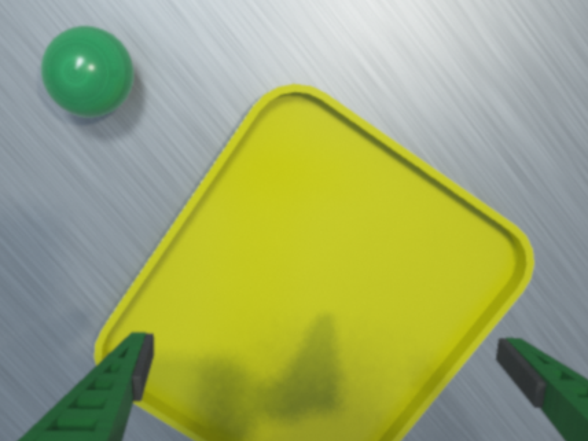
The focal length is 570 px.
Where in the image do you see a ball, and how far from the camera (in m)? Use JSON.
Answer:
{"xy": [87, 72], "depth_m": 0.223}

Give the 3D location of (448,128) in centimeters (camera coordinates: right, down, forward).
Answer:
(7.4, -4.4, 28.0)

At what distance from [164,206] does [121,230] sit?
2.5 centimetres

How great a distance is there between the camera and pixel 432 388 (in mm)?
301

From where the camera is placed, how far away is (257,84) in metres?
0.267

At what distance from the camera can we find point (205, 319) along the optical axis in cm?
29.1

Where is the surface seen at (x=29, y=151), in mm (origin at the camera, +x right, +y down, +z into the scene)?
(-129, -33, 267)

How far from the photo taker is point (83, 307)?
0.944 ft

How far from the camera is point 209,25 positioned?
0.259 m

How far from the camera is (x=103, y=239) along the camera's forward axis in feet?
0.918

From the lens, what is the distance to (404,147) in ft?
0.877

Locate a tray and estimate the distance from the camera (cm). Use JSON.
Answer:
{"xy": [316, 297], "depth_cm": 29.2}

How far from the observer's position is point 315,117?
0.887 ft
